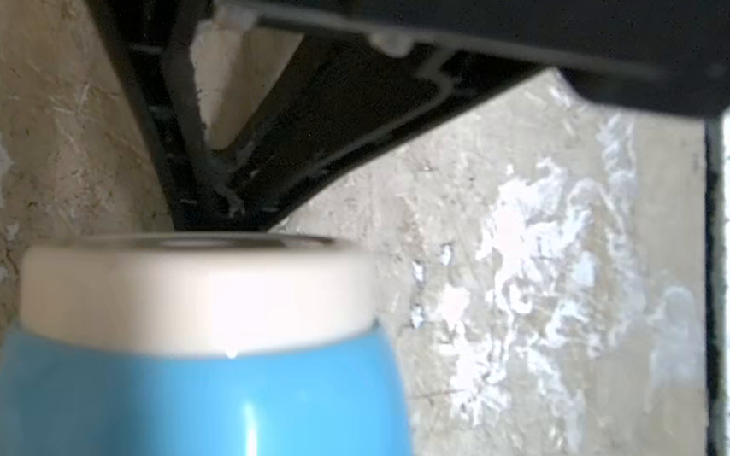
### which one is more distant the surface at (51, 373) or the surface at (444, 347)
The surface at (444, 347).

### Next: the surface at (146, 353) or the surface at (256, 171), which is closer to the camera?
The surface at (146, 353), I think.

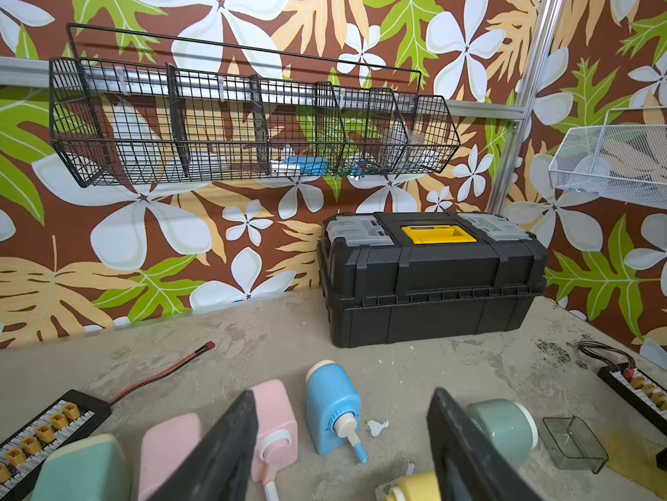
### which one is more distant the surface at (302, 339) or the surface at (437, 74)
The surface at (437, 74).

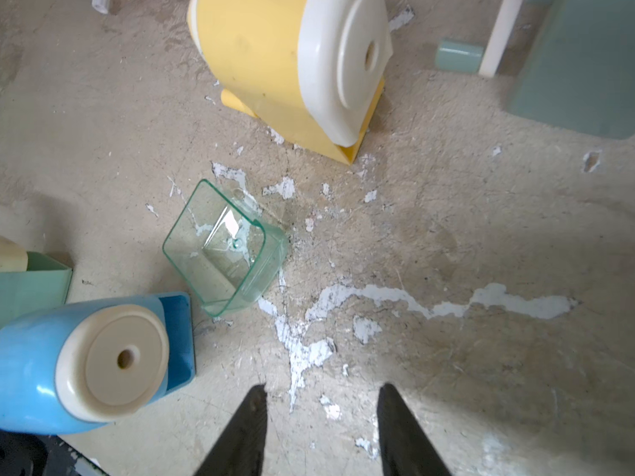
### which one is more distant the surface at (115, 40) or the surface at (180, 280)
The surface at (115, 40).

